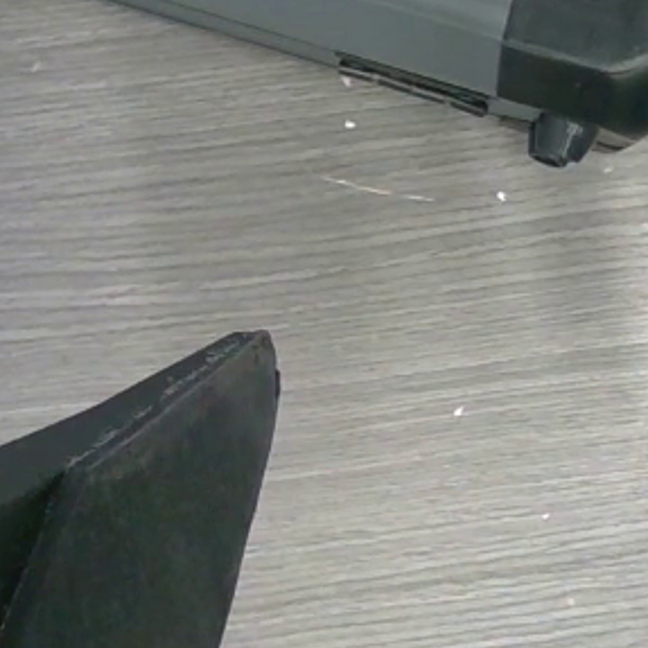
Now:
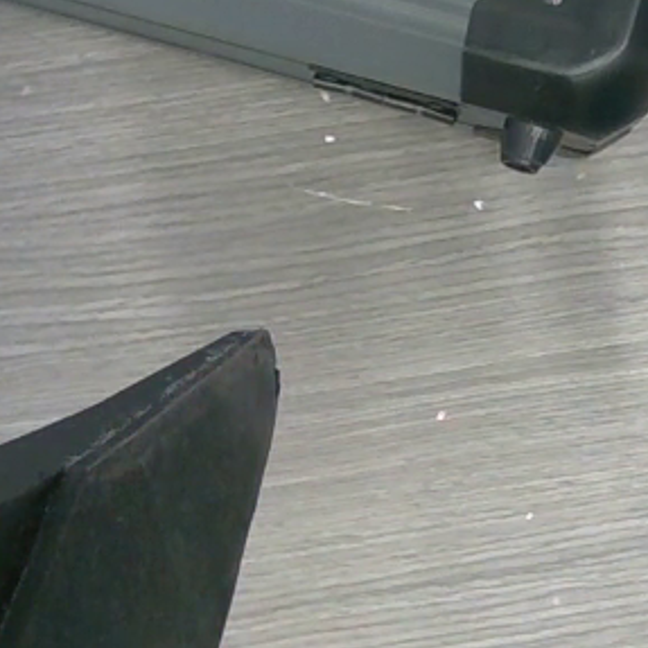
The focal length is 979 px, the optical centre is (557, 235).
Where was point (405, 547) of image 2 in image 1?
[418, 544]
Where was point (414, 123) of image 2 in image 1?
[437, 110]
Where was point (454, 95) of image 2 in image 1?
[489, 89]
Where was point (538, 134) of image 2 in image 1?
[574, 131]
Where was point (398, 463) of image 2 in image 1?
[413, 459]
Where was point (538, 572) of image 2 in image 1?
[553, 572]
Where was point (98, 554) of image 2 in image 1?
on the gripper
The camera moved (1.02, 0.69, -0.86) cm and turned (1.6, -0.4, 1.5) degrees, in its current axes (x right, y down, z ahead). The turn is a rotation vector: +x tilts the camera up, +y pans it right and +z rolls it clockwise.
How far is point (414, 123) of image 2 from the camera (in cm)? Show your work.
In image 1: (437, 110)
Lens distortion: small
Without the rotation = (437, 110) rotated by (-1.6, 0.4, -1.5) degrees = (441, 141)
Parallax in x = 441 − 414 = 27 px
Pixels from centre = 441 − 557 = -116 px
Depth = (focal length × move right − pixels from centre × move ahead) ÷ parallax = (979 × 1.02 − (-116) × (-0.86)) ÷ 27 = (998.58 − 99.76) ÷ 27 = 898.82 ÷ 27 = 33.3 cm
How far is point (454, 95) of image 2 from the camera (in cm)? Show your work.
In image 1: (489, 89)
Lens distortion: small
Without the rotation = (489, 89) rotated by (-1.6, 0.4, -1.5) degrees = (493, 119)
Parallax in x = 493 − 454 = 39 px
Pixels from centre = 493 − 557 = -64 px
Depth = (focal length × move right − pixels from centre × move ahead) ÷ parallax = (979 × 1.02 − (-64) × (-0.86)) ÷ 39 = (998.58 − 55.04) ÷ 39 = 943.54 ÷ 39 = 24.2 cm
